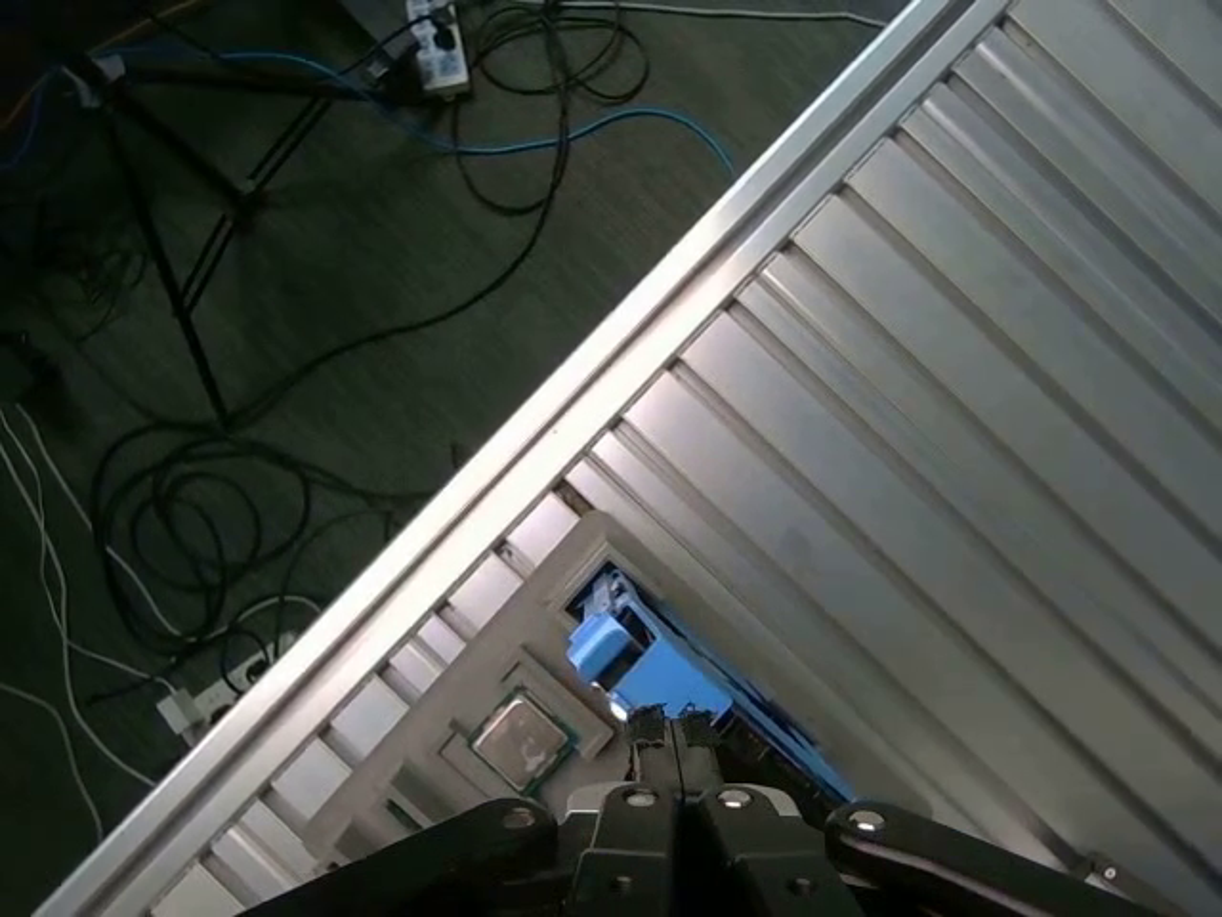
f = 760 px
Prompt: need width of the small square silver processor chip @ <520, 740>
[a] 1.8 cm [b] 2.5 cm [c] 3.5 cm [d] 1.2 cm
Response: [c]

